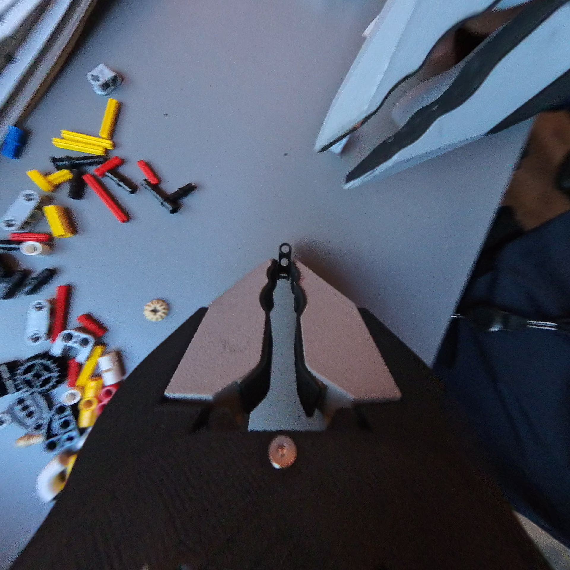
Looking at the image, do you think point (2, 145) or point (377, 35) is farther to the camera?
point (2, 145)

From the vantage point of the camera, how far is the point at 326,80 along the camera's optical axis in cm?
17.9

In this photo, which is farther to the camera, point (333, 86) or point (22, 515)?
point (333, 86)

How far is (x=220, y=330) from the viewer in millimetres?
85

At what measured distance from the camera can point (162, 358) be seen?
7.4cm

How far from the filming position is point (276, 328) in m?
0.167

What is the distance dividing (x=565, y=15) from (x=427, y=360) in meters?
0.199

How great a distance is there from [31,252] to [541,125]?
207.8cm

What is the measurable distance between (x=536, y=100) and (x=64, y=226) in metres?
0.234

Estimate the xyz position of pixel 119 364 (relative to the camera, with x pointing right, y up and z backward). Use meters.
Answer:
(-0.097, -0.046, -0.140)

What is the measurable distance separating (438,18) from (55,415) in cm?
23.8

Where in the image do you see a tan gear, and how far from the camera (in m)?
(156, 310), 0.144 m

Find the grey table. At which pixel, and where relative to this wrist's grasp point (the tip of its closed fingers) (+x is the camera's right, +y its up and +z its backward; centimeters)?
(234,92), offset (-3.4, 11.4, -0.8)

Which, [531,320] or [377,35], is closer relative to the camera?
[377,35]

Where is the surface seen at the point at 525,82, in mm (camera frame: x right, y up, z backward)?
(98, 83, -98)

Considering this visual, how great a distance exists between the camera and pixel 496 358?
9.85 inches

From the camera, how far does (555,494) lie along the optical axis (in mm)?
213

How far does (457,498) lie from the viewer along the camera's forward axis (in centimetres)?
4.4

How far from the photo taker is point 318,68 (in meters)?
0.177
